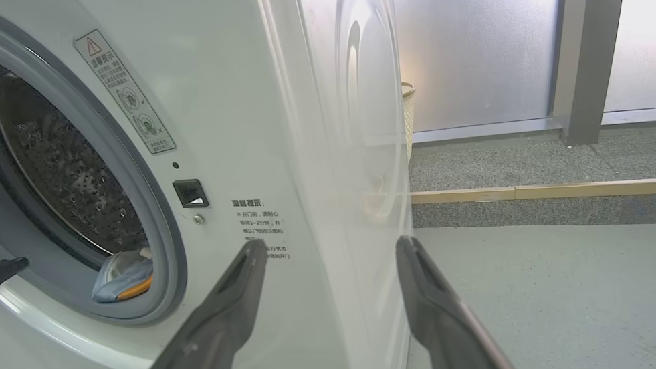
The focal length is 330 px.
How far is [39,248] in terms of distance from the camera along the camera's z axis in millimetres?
436

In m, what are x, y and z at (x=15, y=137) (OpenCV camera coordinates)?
(-0.419, -0.064, 0.431)

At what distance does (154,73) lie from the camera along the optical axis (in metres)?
0.192

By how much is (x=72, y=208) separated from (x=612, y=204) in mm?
1171

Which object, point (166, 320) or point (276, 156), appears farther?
point (166, 320)

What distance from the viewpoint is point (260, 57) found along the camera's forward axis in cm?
17.3

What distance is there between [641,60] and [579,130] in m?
0.272

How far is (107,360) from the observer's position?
0.431 m

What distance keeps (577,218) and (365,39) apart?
0.857 metres

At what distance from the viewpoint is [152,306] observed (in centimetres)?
35.4

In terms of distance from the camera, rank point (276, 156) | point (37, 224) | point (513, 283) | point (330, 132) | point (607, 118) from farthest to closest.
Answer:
point (607, 118)
point (513, 283)
point (37, 224)
point (330, 132)
point (276, 156)

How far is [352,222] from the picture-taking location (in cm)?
29.2

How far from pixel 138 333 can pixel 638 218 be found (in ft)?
3.699

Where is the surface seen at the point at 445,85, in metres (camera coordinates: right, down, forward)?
(0.397, -0.338, 1.137)

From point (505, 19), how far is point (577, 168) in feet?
1.612

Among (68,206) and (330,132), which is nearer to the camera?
(330,132)

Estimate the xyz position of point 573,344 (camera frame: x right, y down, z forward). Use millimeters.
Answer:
(459, 300, 585)

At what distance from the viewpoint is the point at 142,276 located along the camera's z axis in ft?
1.431

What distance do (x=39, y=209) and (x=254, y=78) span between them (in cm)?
47.2

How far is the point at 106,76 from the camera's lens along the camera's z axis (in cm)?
22.6

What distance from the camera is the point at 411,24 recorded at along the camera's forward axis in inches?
42.18

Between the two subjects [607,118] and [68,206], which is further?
[607,118]

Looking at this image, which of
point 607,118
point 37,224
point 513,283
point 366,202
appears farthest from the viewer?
point 607,118
